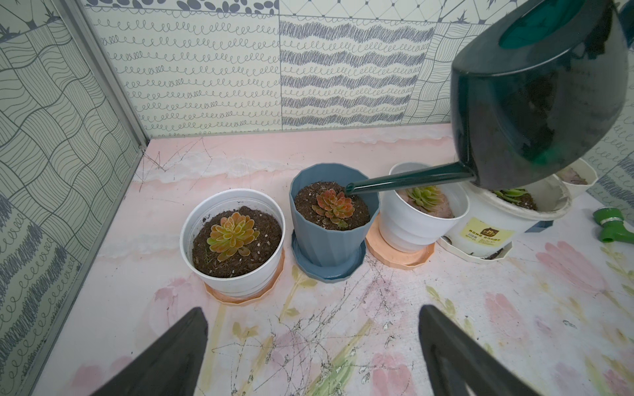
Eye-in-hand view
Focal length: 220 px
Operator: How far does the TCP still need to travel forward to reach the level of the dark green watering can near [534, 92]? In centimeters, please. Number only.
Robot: 12.7
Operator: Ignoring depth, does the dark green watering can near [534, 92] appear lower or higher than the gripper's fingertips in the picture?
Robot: higher
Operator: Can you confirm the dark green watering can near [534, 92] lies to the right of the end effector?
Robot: yes
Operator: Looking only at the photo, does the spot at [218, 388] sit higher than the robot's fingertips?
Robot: no
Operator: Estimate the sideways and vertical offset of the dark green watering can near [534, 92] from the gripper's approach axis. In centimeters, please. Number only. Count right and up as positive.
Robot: [17.5, 7.5]
